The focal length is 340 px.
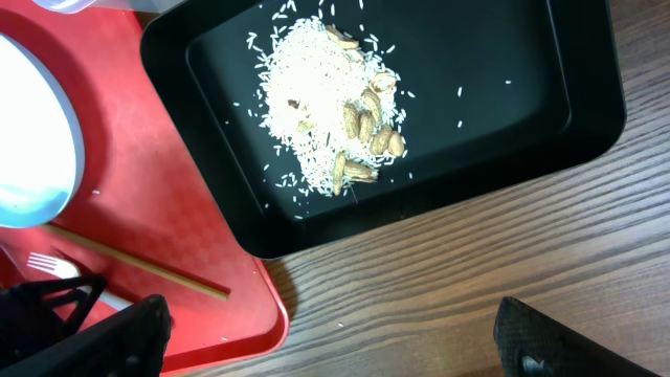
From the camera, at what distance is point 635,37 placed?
217 millimetres

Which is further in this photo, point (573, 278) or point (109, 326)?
point (573, 278)

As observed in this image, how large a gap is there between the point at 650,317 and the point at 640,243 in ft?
0.235

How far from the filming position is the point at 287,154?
0.276m

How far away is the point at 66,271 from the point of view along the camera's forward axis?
14.11 inches

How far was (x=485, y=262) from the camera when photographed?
0.937 feet

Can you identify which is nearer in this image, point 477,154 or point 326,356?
point 477,154

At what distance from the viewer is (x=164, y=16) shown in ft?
0.711

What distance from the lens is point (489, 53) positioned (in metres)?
0.231

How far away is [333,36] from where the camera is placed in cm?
23.9

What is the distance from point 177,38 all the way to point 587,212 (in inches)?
13.17

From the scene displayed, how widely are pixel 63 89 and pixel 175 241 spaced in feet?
0.530

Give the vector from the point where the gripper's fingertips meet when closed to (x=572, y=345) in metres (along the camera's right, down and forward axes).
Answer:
(0.048, -0.004, -0.028)

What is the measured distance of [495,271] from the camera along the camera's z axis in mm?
287

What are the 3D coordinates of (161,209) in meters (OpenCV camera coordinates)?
(-0.158, 0.021, 0.315)

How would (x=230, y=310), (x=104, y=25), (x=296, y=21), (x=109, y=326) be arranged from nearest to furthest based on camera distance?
(x=109, y=326), (x=296, y=21), (x=104, y=25), (x=230, y=310)

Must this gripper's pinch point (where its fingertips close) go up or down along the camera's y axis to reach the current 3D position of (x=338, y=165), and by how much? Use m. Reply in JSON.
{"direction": "up", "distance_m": 0.052}

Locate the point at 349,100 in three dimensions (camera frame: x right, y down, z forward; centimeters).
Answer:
(1.3, -6.4, 24.9)

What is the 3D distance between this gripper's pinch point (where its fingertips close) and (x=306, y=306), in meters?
0.249

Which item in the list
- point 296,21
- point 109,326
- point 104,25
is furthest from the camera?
point 104,25

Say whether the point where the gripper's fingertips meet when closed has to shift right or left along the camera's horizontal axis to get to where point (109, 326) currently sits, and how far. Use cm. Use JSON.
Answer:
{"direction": "left", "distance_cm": 4.7}

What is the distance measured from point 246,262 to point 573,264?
0.281m

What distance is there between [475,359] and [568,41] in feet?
0.911

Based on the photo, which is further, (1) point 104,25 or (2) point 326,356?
(2) point 326,356

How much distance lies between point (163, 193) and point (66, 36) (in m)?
0.146

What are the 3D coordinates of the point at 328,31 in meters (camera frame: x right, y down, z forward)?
(-0.003, -0.110, 0.239)

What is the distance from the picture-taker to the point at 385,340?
1.078ft
